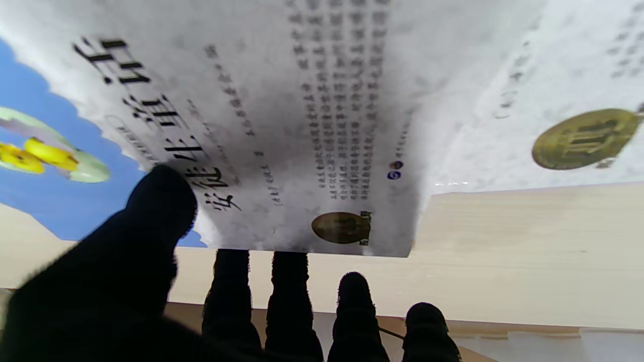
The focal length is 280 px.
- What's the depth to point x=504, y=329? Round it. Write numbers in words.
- thirty-four centimetres
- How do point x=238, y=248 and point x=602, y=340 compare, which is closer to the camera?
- point x=238, y=248
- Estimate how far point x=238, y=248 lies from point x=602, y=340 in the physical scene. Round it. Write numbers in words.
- forty-five centimetres
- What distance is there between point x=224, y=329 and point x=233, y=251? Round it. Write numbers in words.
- four centimetres
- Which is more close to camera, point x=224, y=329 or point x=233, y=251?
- point x=224, y=329
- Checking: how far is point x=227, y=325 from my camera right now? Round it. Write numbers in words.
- eleven centimetres
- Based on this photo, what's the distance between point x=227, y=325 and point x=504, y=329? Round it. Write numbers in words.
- thirty-nine centimetres
